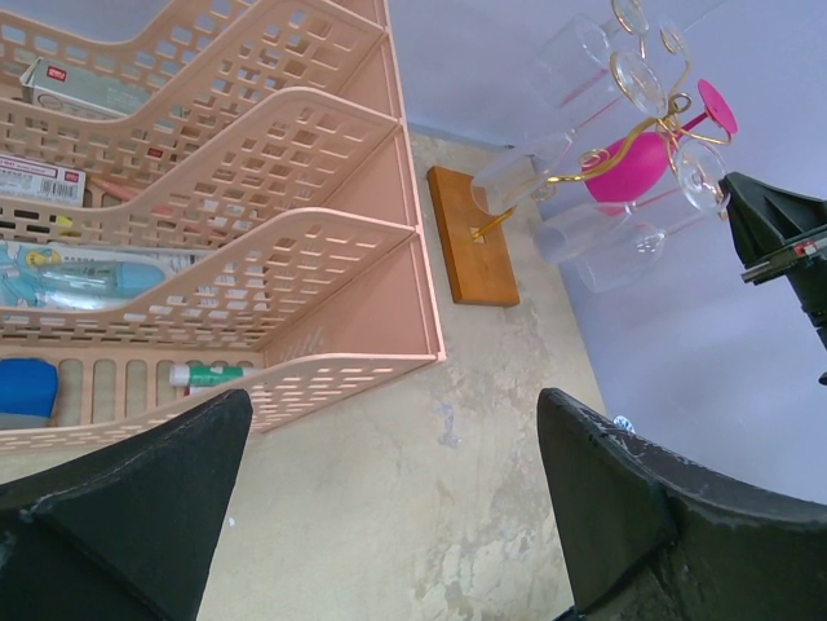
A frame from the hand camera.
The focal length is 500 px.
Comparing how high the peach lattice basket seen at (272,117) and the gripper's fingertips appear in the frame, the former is higher.
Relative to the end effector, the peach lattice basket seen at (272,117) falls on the left.
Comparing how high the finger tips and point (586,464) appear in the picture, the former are higher.
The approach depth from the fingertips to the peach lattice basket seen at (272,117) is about 0.216 m.
